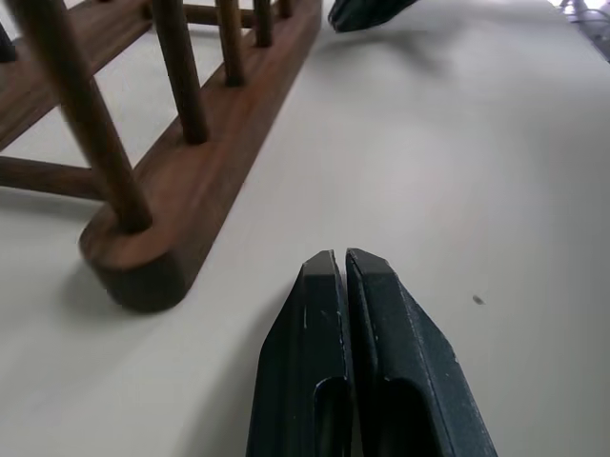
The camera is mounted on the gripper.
[INFO] farther of pixel [254, 122] and pixel [193, 194]: Pixel [254, 122].
[INFO] relative depth pixel [253, 255] wrt pixel [329, 265]: 28 mm.
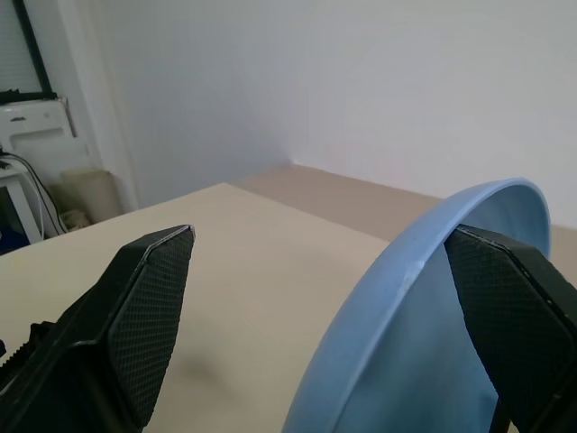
[INFO] farther of pixel [333, 326] and pixel [554, 379]: Pixel [333, 326].
[INFO] relative depth pixel [160, 206] wrt pixel [514, 334]: 633 mm.
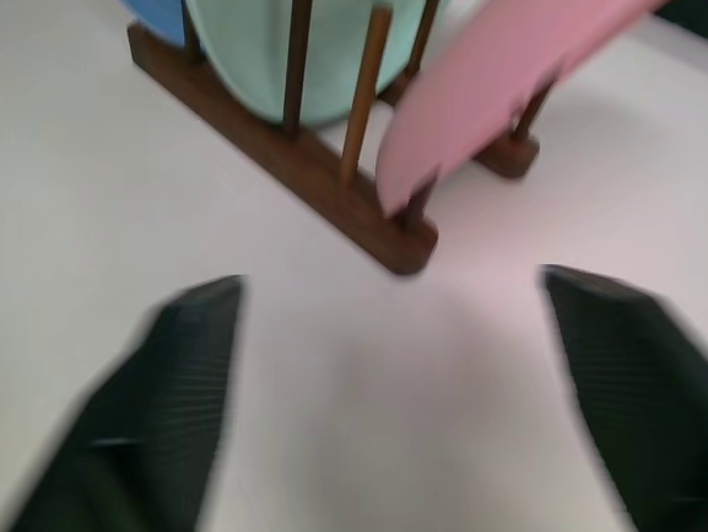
[INFO] farther of pixel [401, 301] and pixel [168, 124]: Pixel [168, 124].
[INFO] relative depth pixel [234, 155] wrt pixel [577, 0]: 154 mm.
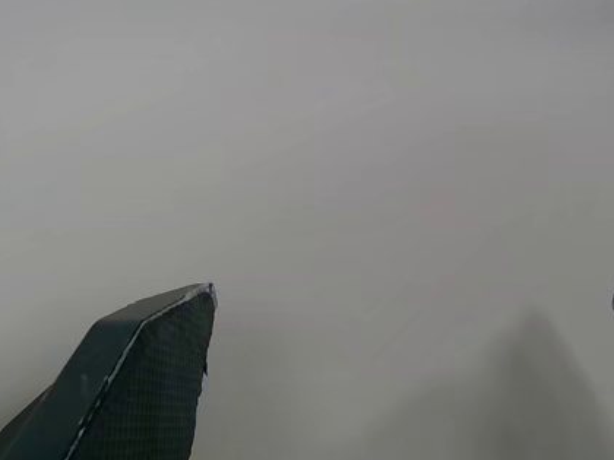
[INFO] farther of pixel [13, 430] and pixel [410, 441]: Pixel [410, 441].
[INFO] relative depth pixel [544, 324] wrt pixel [57, 384]: 48 mm.
